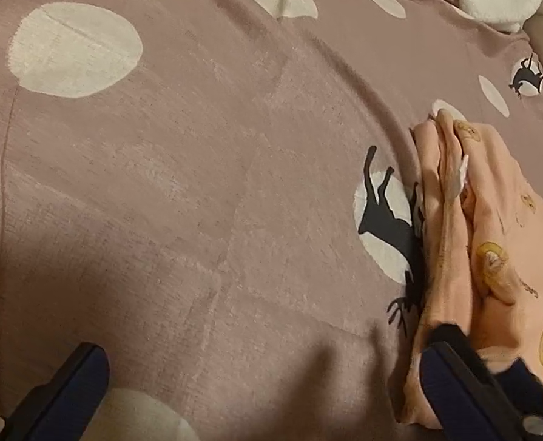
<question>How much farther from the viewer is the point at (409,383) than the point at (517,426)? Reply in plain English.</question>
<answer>Depth-wise, the point at (409,383) exceeds the point at (517,426) by 8.8 centimetres.</answer>
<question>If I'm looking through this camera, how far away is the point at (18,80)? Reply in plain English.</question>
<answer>Looking through the camera, the point at (18,80) is about 11.7 centimetres away.</answer>
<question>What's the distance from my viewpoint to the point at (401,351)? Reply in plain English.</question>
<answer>The point at (401,351) appears at a camera distance of 15.9 centimetres.</answer>
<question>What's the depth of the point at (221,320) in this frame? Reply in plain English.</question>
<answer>From the lens, the point at (221,320) is about 12.4 centimetres away.</answer>
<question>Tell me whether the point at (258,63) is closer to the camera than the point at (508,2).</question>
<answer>Yep</answer>
